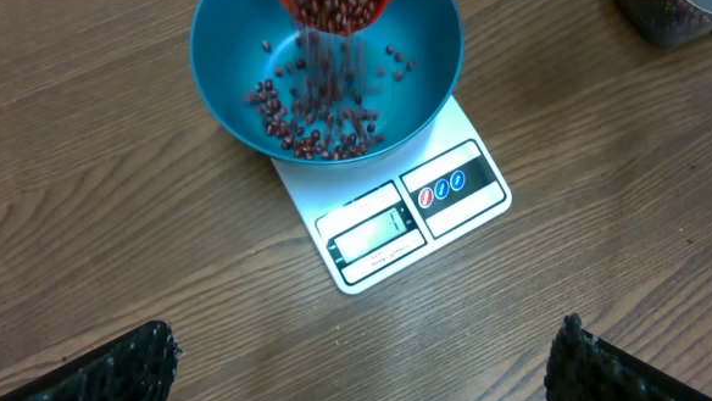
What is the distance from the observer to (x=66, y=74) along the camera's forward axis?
1.173ft

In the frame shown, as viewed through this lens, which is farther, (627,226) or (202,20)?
(627,226)

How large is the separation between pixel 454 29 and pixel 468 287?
185 mm

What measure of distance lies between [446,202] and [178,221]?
0.699 ft

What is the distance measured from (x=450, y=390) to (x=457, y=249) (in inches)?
4.11

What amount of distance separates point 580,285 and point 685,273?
0.086m

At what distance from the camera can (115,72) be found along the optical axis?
35.7 cm

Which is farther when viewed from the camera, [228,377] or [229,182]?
[229,182]

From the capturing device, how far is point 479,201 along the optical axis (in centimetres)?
30.4

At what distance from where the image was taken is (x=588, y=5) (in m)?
0.366

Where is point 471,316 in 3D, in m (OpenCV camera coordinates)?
(0.088, 0.088, 0.297)

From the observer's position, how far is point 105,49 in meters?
0.363

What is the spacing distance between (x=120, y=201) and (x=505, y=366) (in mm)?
328

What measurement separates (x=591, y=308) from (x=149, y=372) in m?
0.313

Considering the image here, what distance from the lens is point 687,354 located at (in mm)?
287

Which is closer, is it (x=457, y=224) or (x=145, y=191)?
(x=457, y=224)

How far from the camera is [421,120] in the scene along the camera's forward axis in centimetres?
26.8

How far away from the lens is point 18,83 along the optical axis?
1.168 feet

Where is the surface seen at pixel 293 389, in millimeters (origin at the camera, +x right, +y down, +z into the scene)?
(-45, 138, 287)

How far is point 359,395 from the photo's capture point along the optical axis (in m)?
0.285

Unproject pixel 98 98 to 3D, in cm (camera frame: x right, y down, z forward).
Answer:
(-22.5, -8.9, 35.1)
